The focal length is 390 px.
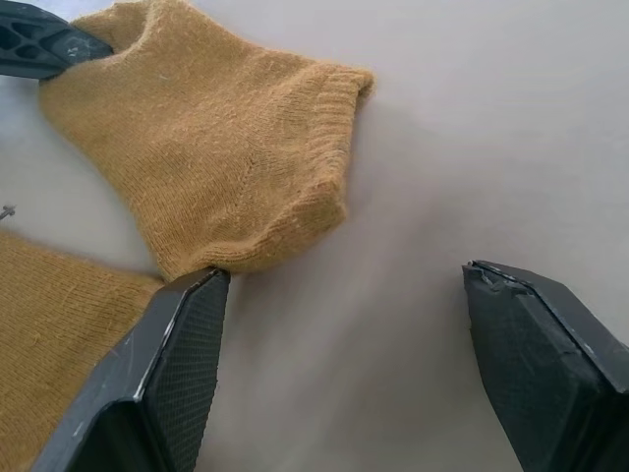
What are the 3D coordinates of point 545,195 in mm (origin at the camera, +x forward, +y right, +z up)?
(104, 63, 11)

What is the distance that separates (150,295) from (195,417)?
1.67 inches

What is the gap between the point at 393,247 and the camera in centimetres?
10.6

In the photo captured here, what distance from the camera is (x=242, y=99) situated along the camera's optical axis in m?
0.13

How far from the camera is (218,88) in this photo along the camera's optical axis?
134 millimetres

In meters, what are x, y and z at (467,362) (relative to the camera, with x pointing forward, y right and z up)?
(0.091, 0.037, -0.030)

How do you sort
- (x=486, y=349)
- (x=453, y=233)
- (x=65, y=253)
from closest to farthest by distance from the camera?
(x=486, y=349), (x=453, y=233), (x=65, y=253)

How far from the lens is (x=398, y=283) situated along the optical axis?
0.10 metres

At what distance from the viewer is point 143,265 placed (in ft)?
0.37

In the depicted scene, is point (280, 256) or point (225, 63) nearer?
point (280, 256)

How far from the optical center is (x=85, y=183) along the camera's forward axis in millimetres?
144

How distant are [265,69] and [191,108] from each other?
0.094 ft

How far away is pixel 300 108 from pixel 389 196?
3.7cm

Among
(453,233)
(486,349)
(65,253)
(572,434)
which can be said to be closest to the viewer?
(572,434)

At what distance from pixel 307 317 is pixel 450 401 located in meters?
0.04

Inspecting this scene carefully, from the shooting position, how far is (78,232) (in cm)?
13.1

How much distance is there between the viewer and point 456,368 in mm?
90

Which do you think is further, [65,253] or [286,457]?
[65,253]

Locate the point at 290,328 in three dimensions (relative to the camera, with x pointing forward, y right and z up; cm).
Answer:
(10.2, -0.6, -2.4)

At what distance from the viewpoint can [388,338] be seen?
97 millimetres

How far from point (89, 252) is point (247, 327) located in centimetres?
6.2

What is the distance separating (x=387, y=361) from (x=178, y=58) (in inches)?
4.97

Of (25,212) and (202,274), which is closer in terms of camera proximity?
(202,274)
